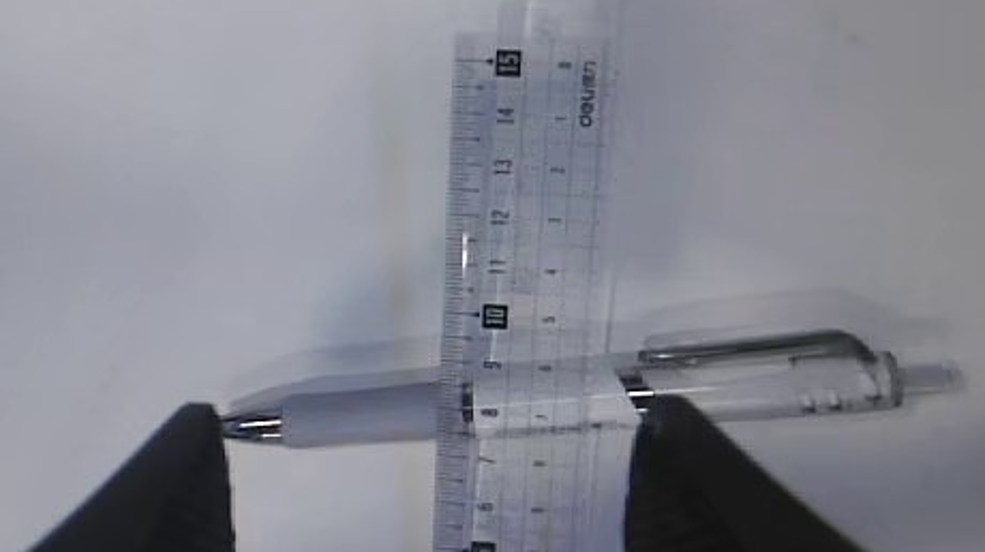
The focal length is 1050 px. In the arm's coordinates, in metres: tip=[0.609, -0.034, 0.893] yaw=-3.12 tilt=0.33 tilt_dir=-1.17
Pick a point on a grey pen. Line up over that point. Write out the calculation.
Grey pen: at (821, 369)
Going straight down, the gripper lands at: (472, 281)
Error right in the picture ≈ 0.069 m
Error up in the picture ≈ -0.016 m
Picture right, in the arm's axes = (cos(yaw), sin(yaw)) = (cos(-3.12), sin(-3.12)) = (-1.000, -0.022)
Picture up, in the arm's axes = (-sin(yaw), cos(yaw)) = (0.022, -1.000)
Move = error right * picture right + error up * picture up = 0.069 * (-1.000, -0.022) + (-0.016) * (0.022, -1.000) = (-0.069, 0.014) m
Goal = tip + move = (0.609, -0.034) + (-0.069, 0.014) = (0.540, -0.020) m
Distance to move = sqrt((-0.069)^2 + 0.014^2) = 0.070 m
Lined up before moving (within 0.02 m)? 0.070 >= 0.02, so no
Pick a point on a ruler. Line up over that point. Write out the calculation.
Ruler: at (529, 84)
Going straight down, the gripper lands at: (472, 281)
Error right in the picture ≈ 0.011 m
Error up in the picture ≈ 0.040 m
Picture right, in the arm's axes = (cos(yaw), sin(yaw)) = (cos(-3.12), sin(-3.12)) = (-1.000, -0.022)
Picture up, in the arm's axes = (-sin(yaw), cos(yaw)) = (0.022, -1.000)
Move = error right * picture right + error up * picture up = 0.011 * (-1.000, -0.022) + 0.040 * (0.022, -1.000) = (-0.010, -0.040) m
Goal = tip + move = (0.609, -0.034) + (-0.010, -0.040) = (0.599, -0.074) m
Distance to move = sqrt((-0.010)^2 + (-0.040)^2) = 0.041 m
Lined up before moving (within 0.02 m)? 0.041 >= 0.02, so no
